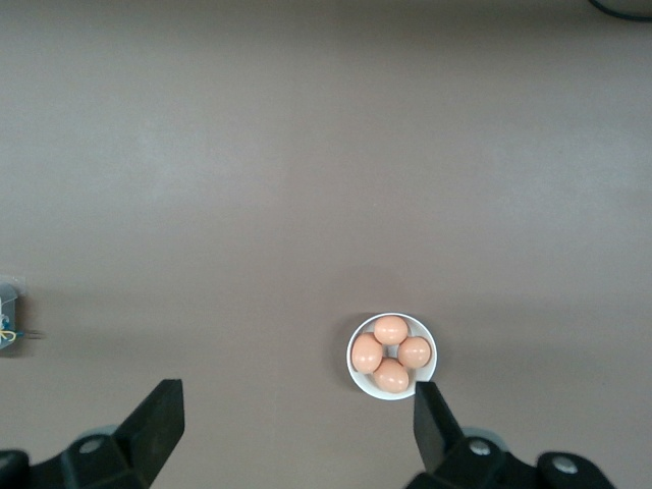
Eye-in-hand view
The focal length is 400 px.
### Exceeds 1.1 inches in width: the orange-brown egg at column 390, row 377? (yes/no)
Yes.

